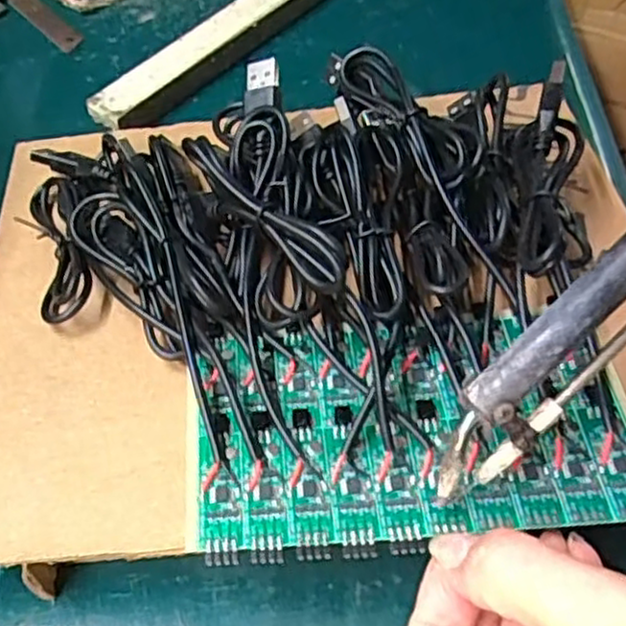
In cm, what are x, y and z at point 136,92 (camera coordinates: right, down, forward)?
(-9.9, -12.4, 39.6)

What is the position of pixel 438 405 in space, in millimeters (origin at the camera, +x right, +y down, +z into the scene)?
(41, 30, 243)

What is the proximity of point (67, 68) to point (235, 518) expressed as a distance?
0.338 m

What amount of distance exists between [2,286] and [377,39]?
284mm

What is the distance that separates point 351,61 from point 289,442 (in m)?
0.158

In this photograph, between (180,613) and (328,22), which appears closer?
(180,613)

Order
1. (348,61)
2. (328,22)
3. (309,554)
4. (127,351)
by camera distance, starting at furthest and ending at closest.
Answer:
(328,22)
(348,61)
(127,351)
(309,554)

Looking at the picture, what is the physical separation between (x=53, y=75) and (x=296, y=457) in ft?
1.065

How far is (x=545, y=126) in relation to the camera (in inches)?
10.74

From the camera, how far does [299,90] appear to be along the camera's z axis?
42.4 centimetres

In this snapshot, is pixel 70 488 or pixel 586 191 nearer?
pixel 70 488

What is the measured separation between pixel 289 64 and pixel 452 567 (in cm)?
32.2

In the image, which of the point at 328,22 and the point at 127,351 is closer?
the point at 127,351

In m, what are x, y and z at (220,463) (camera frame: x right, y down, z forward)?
(-0.029, 0.047, 0.227)

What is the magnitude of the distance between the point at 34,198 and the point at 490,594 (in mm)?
238

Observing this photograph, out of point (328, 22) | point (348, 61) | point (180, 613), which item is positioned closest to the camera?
point (180, 613)

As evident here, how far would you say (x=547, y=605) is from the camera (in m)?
0.171

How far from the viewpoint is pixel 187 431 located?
0.778ft

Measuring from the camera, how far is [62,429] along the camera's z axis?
0.242 meters

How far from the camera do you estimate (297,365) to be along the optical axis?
0.820ft

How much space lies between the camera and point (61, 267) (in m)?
0.280

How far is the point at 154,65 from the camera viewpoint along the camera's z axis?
0.410 meters

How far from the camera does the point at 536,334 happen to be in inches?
8.09
